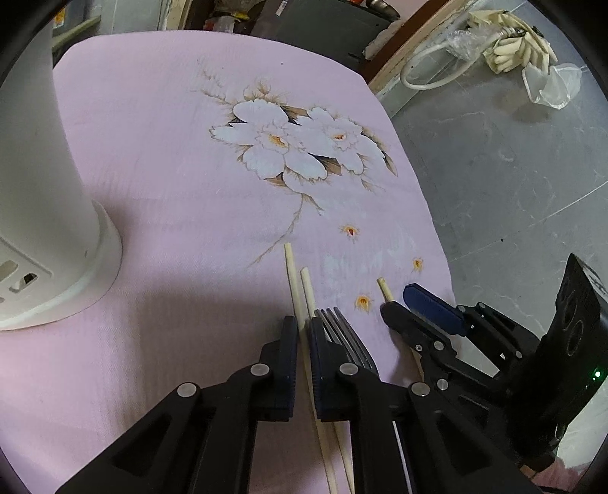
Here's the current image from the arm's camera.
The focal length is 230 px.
[request] Quick one: depth of the point at 288,347?
a. 9.3 cm
b. 31.2 cm
c. 57.2 cm
d. 17.0 cm
[reply] a.
[request] Tell me the distance from the viewpoint to the point at 346,87.
a. 47.2 cm
b. 25.3 cm
[reply] b.
[request] What is the depth value of the point at 296,300?
a. 27.2 cm
b. 12.9 cm
c. 57.4 cm
[reply] b.
[request] Does the gap between the lens and the point at 118,345 exceed 20 cm?
a. Yes
b. No
[reply] b.
[request] I want to know how far the point at 346,87 is from the point at 441,156.
a. 165.0 cm
b. 112.4 cm
c. 76.6 cm
d. 52.2 cm
[reply] d.
[request] Give the depth of the point at 186,82 relative to the camera.
a. 32.7 cm
b. 9.9 cm
c. 14.7 cm
d. 21.9 cm
[reply] c.
